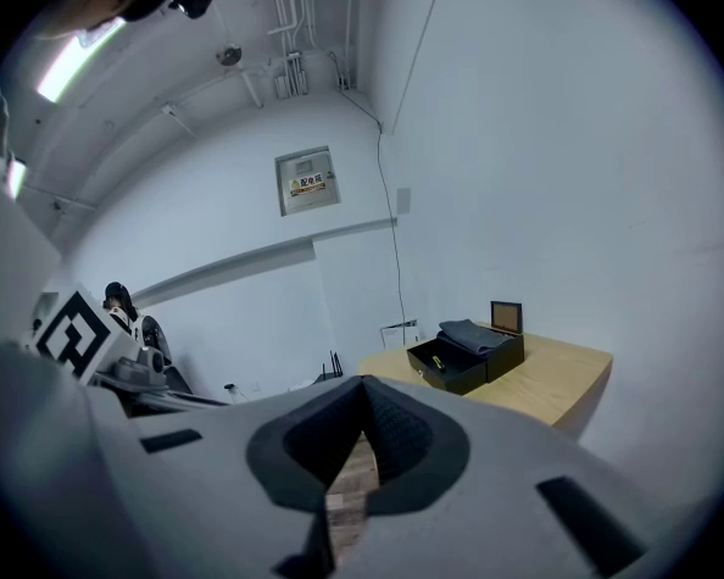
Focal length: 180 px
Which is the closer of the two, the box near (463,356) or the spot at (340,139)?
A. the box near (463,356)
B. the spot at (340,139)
A.
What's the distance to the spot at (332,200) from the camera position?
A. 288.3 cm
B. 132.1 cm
B.
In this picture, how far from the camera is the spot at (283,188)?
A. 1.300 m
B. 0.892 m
A.
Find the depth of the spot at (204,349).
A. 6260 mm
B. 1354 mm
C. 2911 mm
B.
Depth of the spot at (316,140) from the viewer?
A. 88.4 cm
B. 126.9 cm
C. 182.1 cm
B.
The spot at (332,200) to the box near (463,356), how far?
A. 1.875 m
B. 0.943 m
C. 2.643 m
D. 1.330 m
D.
